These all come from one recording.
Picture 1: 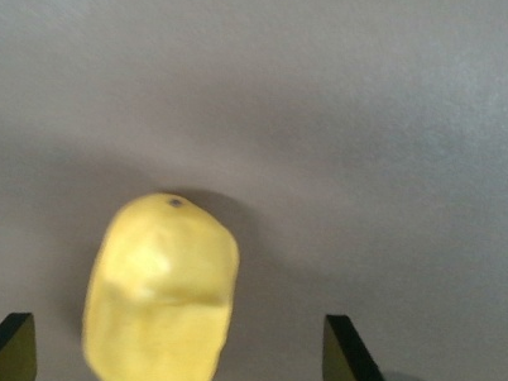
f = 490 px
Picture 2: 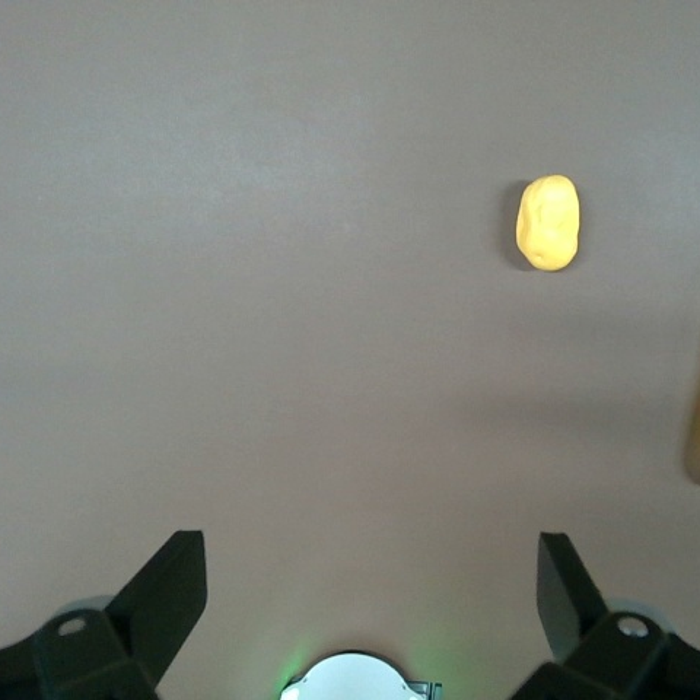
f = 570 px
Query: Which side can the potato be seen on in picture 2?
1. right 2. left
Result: 1
